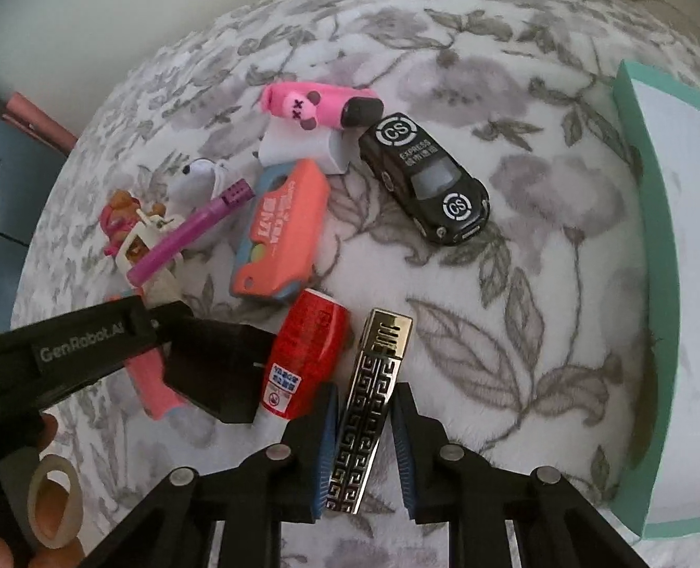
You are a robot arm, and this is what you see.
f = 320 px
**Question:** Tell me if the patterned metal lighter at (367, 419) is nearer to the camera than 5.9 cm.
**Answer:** No.

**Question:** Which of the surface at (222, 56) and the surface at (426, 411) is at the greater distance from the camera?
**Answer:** The surface at (222, 56).

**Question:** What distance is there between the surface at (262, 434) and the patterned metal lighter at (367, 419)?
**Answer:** ~6.2 cm.

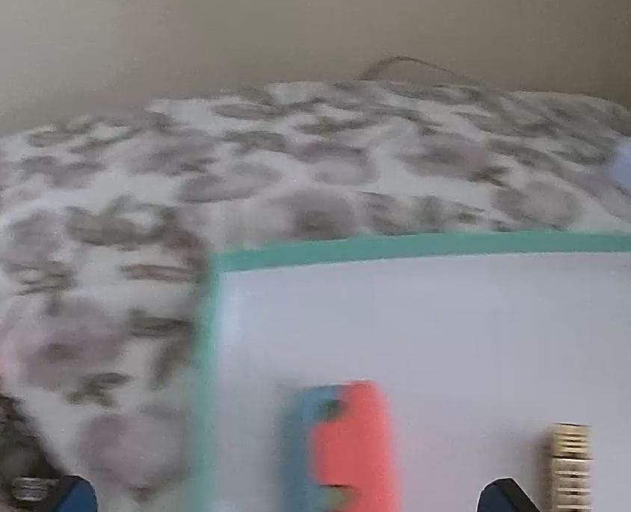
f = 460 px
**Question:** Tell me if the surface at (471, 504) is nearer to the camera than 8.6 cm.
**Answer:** No.

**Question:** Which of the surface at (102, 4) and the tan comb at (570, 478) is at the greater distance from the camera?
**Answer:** The surface at (102, 4).

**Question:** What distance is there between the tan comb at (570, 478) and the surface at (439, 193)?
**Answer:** ~19.7 cm.

